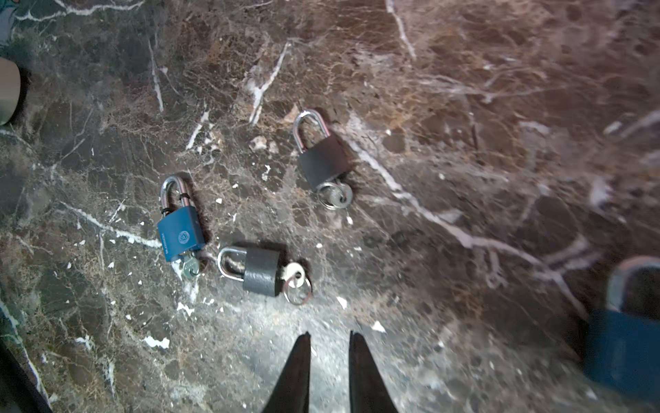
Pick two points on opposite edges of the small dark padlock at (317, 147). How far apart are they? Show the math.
True size ≈ 3.1 cm
Edges: (298, 158), (336, 137)
Apparent size = sqrt((336 - 298)^2 + (158 - 137)^2) = 43 px
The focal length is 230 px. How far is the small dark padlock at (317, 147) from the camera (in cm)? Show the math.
Depth = focal length * true size / apparent size = 230 * 3.1 / 43 = 16.6 cm
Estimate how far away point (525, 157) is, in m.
0.14
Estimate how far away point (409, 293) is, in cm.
15.2
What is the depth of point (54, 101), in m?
0.29
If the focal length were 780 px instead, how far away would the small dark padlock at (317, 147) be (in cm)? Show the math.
Depth = focal length * true size / apparent size = 780 * 3.1 / 43 = 56.2 cm
